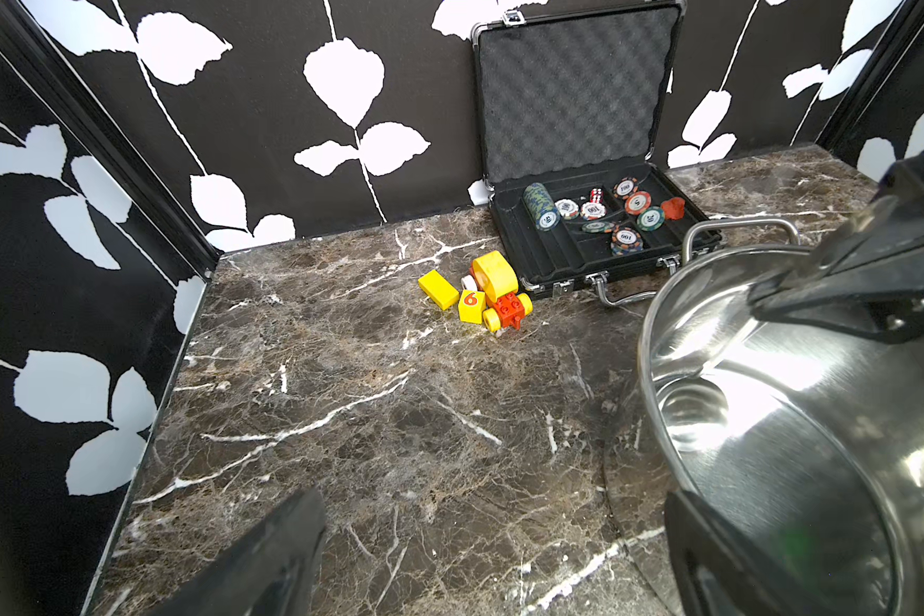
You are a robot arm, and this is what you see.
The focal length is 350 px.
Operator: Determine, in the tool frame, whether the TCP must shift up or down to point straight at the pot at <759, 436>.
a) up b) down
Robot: b) down
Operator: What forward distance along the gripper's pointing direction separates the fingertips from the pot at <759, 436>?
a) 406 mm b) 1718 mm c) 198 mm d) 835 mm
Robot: c) 198 mm
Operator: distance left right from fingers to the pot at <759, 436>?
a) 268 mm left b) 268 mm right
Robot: b) 268 mm right
